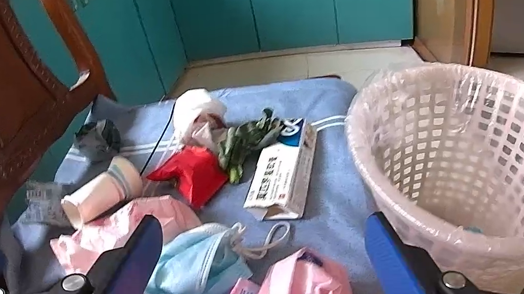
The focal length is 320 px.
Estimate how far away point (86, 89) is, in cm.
45.1
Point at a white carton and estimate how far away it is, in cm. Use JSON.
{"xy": [283, 176], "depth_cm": 28.7}
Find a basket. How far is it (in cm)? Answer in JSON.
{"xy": [475, 171], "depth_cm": 38.1}
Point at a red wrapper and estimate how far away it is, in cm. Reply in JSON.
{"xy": [194, 176], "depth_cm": 30.9}
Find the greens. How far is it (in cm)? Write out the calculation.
Location: (245, 141)
Endpoints: (222, 168), (273, 110)
Apparent size = √((273 − 222)² + (168 − 110)²) = 77 px
Physical size ≈ 8.5 cm
Distance from the camera = focal length × physical size ÷ apparent size = 320 × 8.5 ÷ 77 = 35.3 cm
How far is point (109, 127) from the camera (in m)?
0.41
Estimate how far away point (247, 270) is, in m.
0.22
